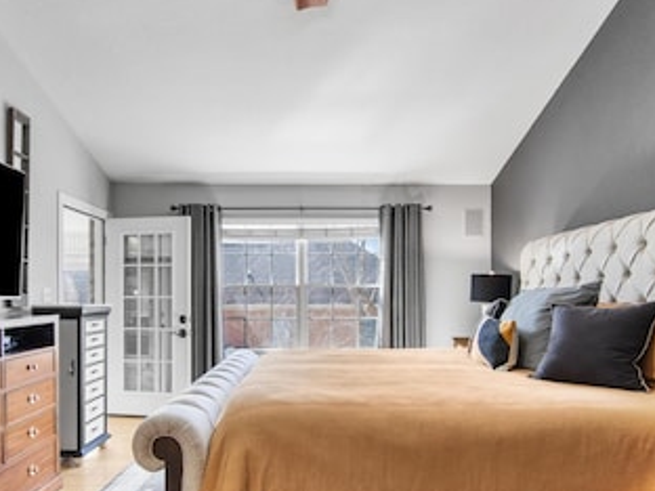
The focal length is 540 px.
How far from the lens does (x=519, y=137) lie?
14.8 feet

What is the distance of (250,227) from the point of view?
17.3ft

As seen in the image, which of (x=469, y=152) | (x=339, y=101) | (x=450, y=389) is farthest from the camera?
(x=469, y=152)

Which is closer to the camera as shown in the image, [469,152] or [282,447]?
[282,447]

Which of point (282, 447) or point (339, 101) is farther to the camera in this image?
point (339, 101)

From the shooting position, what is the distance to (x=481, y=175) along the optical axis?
506 cm

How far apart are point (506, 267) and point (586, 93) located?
1.65 meters

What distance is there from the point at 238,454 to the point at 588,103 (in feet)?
10.3

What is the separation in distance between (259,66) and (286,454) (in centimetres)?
274

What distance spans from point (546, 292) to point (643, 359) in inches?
32.1

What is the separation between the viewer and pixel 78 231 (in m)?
6.28

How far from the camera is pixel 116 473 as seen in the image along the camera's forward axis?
10.2 feet

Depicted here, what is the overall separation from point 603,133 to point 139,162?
361cm

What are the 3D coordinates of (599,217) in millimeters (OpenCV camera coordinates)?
(1644, -150, 3348)

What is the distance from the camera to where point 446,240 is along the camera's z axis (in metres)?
5.16

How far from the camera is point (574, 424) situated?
1.63 metres

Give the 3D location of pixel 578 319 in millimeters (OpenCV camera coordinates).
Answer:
(1072, 333, 2315)

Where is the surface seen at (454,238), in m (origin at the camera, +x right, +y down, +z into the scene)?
(1.19, -0.04, 5.16)

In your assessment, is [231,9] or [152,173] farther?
[152,173]

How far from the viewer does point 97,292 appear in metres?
4.94

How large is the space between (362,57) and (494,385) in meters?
2.31

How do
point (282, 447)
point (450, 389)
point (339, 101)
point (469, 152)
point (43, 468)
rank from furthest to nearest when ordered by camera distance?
point (469, 152) > point (339, 101) > point (43, 468) > point (450, 389) > point (282, 447)

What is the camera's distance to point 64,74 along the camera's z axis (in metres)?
3.64
